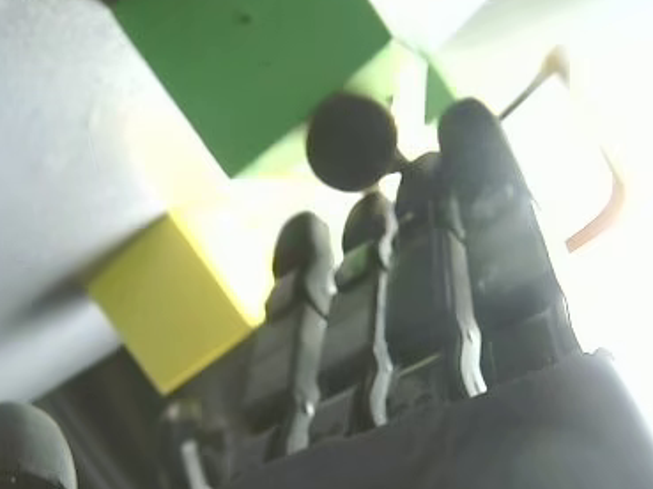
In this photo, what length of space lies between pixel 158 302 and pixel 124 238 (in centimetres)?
5.6

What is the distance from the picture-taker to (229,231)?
1.640ft

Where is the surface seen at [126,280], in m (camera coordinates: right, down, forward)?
(-0.154, 0.028, 0.443)

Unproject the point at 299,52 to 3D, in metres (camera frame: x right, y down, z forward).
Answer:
(-0.007, -0.050, 0.166)

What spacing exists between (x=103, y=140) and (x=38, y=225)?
2.56 inches

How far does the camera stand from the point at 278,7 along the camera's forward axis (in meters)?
0.166

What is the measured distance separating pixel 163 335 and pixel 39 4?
31.3 cm

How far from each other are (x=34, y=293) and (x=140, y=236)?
87 mm

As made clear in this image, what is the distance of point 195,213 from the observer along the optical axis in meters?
0.458

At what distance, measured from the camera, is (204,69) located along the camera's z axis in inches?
6.86

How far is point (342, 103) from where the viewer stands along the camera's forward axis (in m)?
0.166

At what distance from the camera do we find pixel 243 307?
0.424 meters

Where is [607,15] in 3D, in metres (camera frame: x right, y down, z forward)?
(0.237, -0.190, 0.540)

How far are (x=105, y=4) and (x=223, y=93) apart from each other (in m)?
0.046

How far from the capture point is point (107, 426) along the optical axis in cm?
91.0

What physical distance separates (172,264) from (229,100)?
0.276 metres

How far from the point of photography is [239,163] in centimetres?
17.4

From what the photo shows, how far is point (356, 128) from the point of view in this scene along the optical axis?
0.165 m
